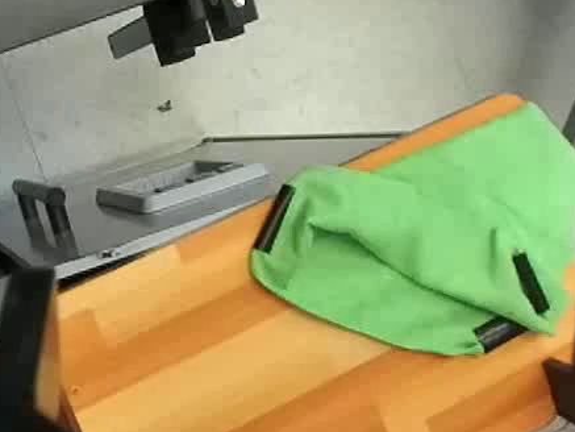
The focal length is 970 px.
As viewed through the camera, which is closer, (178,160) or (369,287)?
(369,287)

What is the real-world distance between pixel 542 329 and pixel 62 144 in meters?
0.692

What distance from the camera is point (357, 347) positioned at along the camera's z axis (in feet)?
2.283

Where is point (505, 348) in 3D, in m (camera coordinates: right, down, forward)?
(0.158, 0.097, 0.738)

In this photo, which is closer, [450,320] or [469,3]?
[450,320]

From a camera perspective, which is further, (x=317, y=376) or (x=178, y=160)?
(x=178, y=160)

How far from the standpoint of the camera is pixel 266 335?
0.671m

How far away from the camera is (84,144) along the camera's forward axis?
1216mm

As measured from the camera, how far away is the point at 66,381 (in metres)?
0.619

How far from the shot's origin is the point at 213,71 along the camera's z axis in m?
1.283

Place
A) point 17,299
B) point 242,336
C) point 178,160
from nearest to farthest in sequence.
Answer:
point 17,299 → point 242,336 → point 178,160

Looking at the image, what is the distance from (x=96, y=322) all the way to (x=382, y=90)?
2.766 feet

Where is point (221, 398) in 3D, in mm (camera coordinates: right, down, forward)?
(-46, 124, 659)

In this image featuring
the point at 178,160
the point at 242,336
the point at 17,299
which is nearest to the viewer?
the point at 17,299

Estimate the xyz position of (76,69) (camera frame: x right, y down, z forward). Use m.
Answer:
(-0.268, -0.188, 1.205)

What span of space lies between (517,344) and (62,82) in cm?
69.5

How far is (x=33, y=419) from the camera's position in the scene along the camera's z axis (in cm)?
10.8

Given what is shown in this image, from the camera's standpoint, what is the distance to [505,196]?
732 millimetres

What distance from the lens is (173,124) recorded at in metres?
1.264

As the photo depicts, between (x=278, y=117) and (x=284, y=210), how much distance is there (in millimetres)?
672

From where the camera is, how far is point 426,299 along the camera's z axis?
2.315 feet

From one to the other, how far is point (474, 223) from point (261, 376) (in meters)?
0.189

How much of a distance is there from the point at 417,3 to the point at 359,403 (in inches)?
32.92
